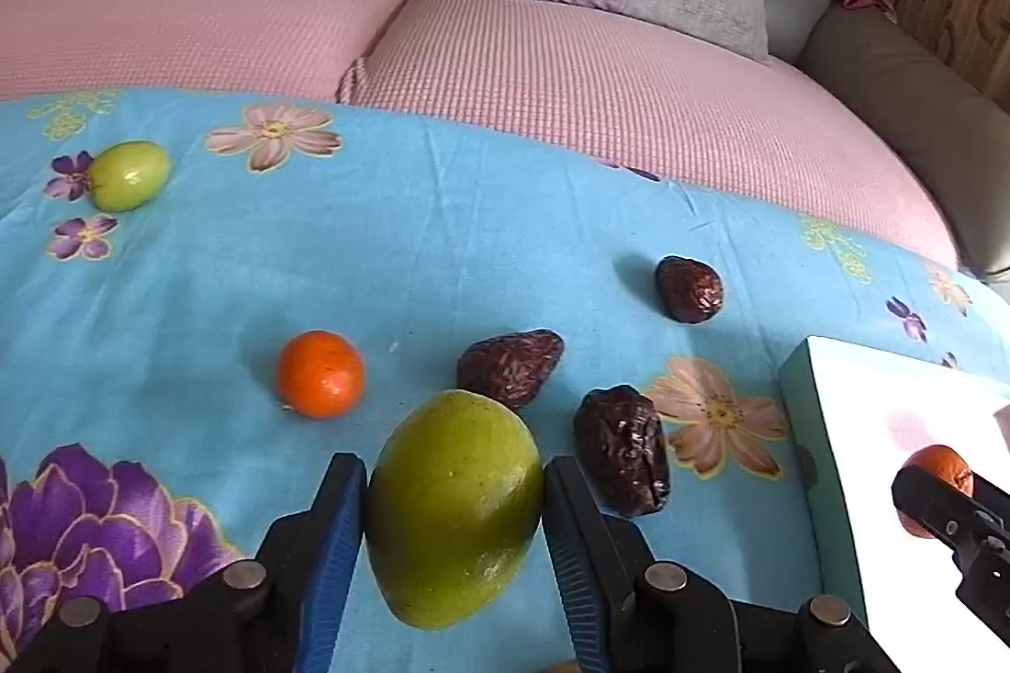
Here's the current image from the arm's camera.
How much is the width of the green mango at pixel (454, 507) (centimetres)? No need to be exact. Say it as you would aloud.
Four centimetres.

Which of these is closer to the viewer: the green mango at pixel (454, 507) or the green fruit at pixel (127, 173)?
The green mango.

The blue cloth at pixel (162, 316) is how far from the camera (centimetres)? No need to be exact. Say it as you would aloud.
Twenty-four centimetres.

